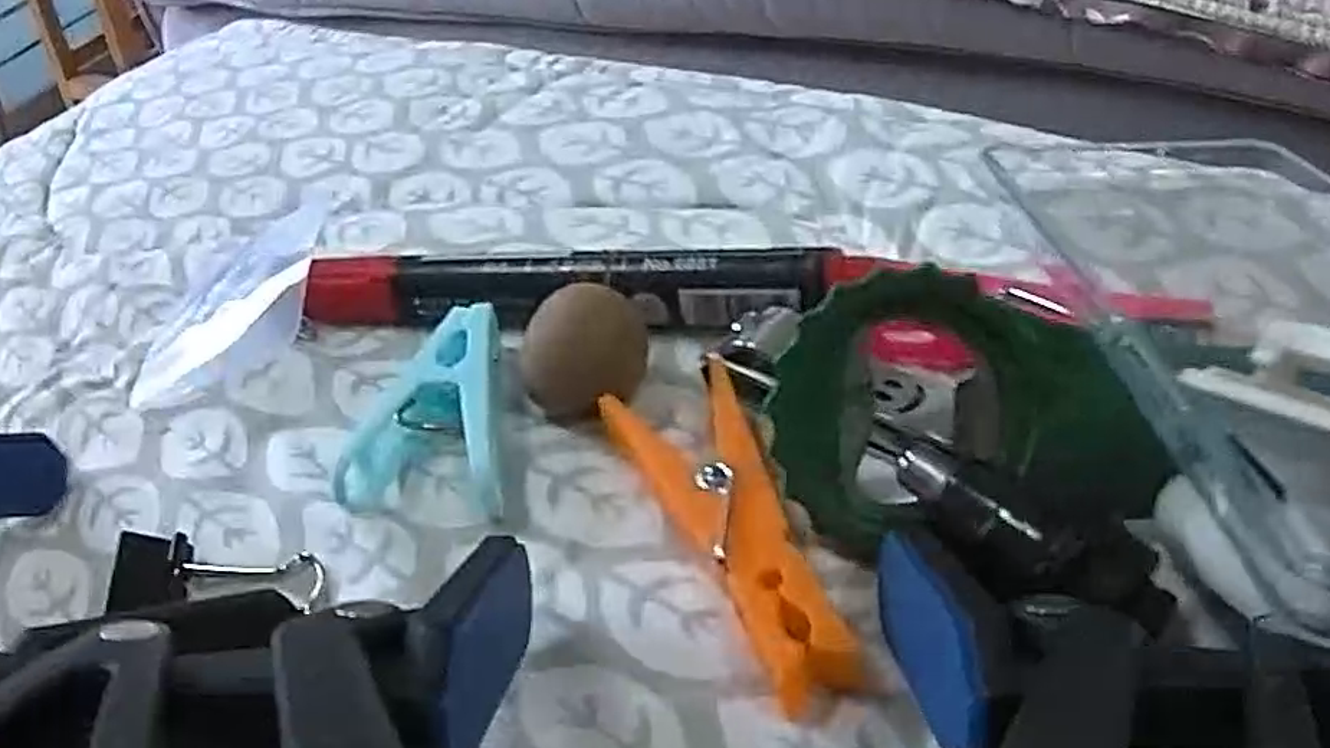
Input: If a tool sweeps the light blue clothespin located at column 427, row 435 rightward in the camera image, does the light blue clothespin located at column 427, row 435 get closer to the orange clothespin located at column 744, row 538?
Output: yes
Input: Which direction, as seen by the camera, would carry the light blue clothespin located at column 427, row 435 away from the orange clothespin located at column 744, row 538 rather than toward it: right or left?
Output: left
Input: Using the usual image convention with the origin at the top-left corner, which has a smaller row index: the orange clothespin located at column 744, row 538 or the brown ball?
Output: the brown ball
